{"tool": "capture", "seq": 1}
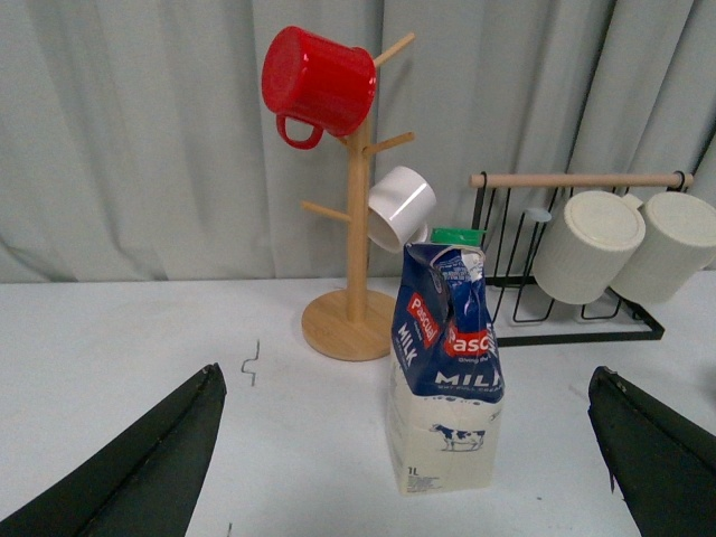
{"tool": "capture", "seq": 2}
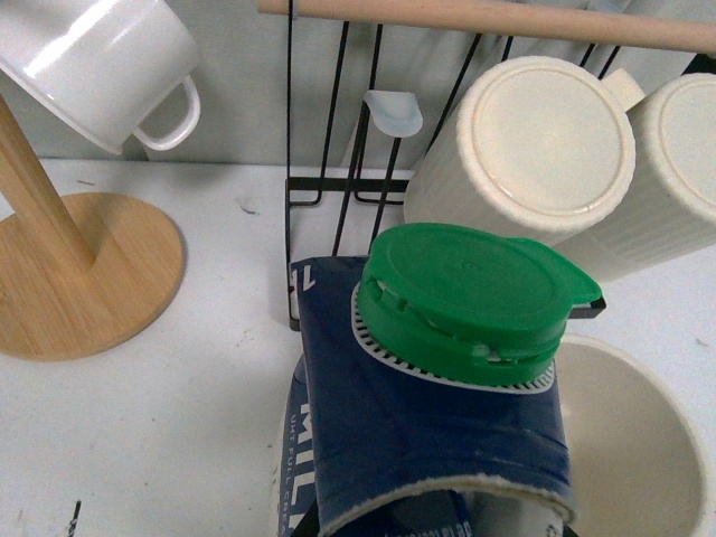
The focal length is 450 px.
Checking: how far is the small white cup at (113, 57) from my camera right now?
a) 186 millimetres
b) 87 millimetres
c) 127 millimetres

a) 186 millimetres

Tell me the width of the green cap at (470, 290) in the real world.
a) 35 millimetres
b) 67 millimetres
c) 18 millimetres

a) 35 millimetres

